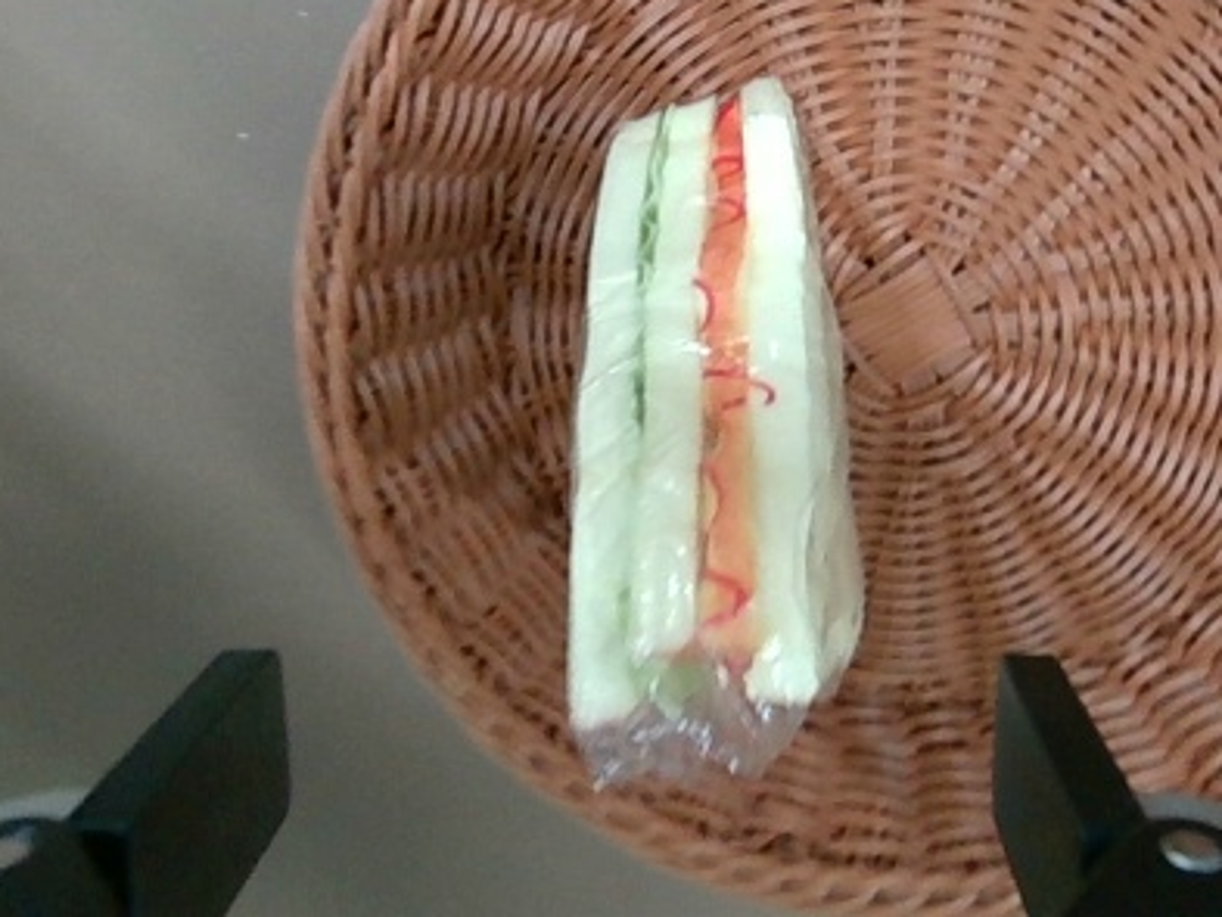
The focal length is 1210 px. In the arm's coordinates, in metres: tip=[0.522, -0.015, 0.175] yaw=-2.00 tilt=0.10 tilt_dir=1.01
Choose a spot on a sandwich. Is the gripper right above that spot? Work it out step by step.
Sandwich: at (713, 430)
Where the gripper would land: (710, 504)
Gap right in the picture ≈ -0.001 m
Gap up in the picture ≈ 0.011 m
Picture right, in the arm's axes = (cos(yaw), sin(yaw)) = (cos(-2.00), sin(-2.00)) = (-0.416, -0.909)
Picture up, in the arm's axes = (-sin(yaw), cos(yaw)) = (0.909, -0.416)
Move = gap right × picture right + gap up × picture up = -0.001 × (-0.416, -0.909) + 0.011 × (0.909, -0.416) = (0.010, -0.004) m
New position = tip + move = (0.522, -0.015) + (0.010, -0.004) = (0.532, -0.019) m
Length of the move = √(0.010² + (-0.004)²) = 0.011 m
Lined up (within 0.02 m)? 0.011 < 0.02, so yes
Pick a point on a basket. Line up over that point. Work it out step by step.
Basket: at (1198, 147)
Where the gripper would land: (710, 504)
Gap right in the picture ≈ 0.111 m
Gap up in the picture ≈ 0.064 m
Picture right, in the arm's axes = (cos(yaw), sin(yaw)) = (cos(-2.00), sin(-2.00)) = (-0.416, -0.909)
Picture up, in the arm's axes = (-sin(yaw), cos(yaw)) = (0.909, -0.416)
Move = gap right × picture right + gap up × picture up = 0.111 × (-0.416, -0.909) + 0.064 × (0.909, -0.416) = (0.012, -0.128) m
New position = tip + move = (0.522, -0.015) + (0.012, -0.128) = (0.534, -0.143) m
Length of the move = √(0.012² + (-0.128)²) = 0.129 m
Lined up before moving (within 0.02 m)? 0.129 ≥ 0.02, so no
